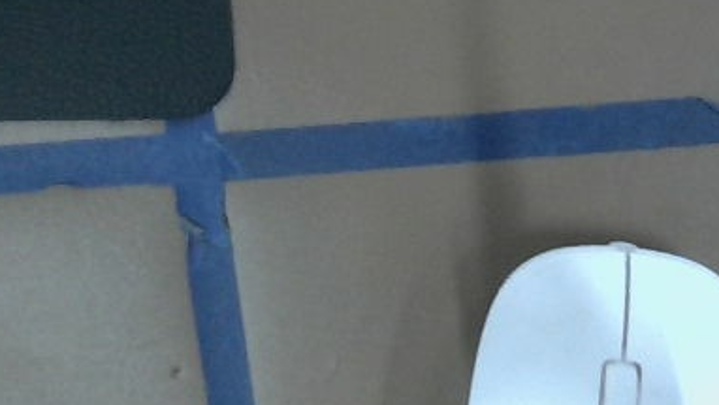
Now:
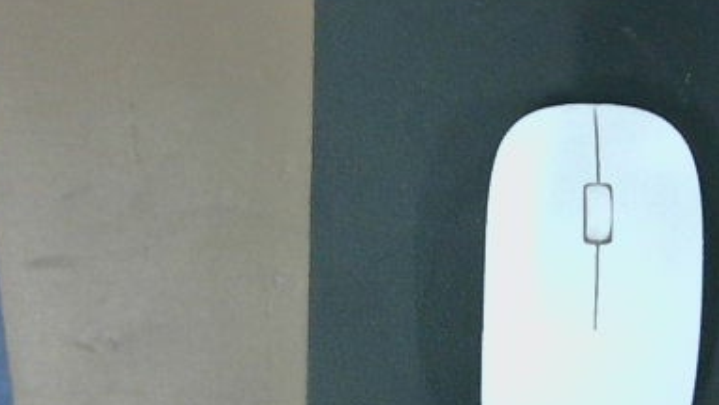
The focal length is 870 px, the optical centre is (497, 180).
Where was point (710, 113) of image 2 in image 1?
out of view
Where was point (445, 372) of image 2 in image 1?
out of view
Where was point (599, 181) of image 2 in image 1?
out of view
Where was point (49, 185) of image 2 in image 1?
out of view
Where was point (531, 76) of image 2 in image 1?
out of view
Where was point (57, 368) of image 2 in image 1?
out of view
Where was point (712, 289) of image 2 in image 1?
out of view
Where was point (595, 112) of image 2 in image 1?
out of view
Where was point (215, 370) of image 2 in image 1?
out of view
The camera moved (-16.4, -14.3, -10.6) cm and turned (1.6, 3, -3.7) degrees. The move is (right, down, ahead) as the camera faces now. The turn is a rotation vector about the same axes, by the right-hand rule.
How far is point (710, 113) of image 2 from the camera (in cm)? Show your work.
Match in image 1: out of view, so can't triangulate
Estimated depth ≈ 24.2 cm
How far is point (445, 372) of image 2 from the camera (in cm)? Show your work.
Match in image 1: out of view, so can't triangulate
Estimated depth ≈ 25.4 cm
